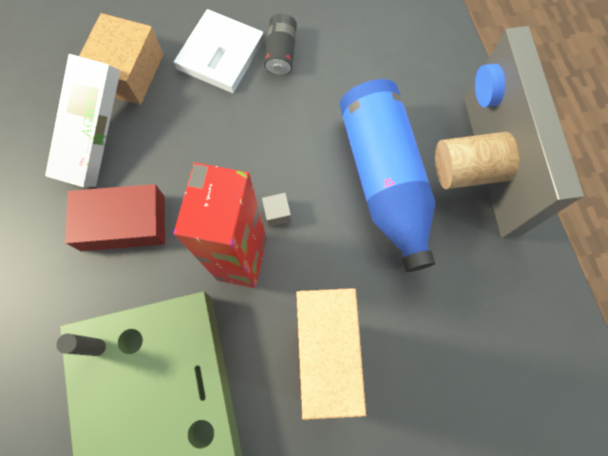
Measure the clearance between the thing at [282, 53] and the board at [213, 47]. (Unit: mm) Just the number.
6
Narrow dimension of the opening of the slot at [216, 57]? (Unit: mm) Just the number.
11
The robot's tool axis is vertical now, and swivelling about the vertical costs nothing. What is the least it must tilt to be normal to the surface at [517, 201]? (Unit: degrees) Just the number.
90
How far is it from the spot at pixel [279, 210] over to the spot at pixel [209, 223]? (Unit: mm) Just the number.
172
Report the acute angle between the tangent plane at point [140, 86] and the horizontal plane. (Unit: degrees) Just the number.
90
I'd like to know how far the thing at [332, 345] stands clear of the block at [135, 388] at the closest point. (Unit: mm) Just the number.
68
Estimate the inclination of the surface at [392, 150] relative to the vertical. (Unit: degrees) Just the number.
87
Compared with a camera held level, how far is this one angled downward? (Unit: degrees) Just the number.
73
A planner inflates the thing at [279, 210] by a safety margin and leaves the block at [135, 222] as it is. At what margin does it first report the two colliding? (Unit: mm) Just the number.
108
